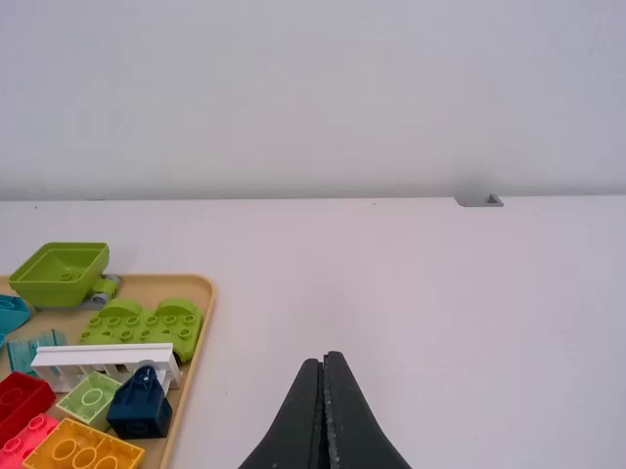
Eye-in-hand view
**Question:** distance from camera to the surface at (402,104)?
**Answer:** Depth: 524 mm.

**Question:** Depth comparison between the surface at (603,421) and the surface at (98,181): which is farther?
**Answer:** Farther: the surface at (98,181)

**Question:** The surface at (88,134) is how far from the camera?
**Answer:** Around 533 mm.

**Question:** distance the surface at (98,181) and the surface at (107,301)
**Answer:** My estimate is 287 mm.

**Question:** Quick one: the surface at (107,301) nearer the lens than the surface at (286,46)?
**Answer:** Yes.

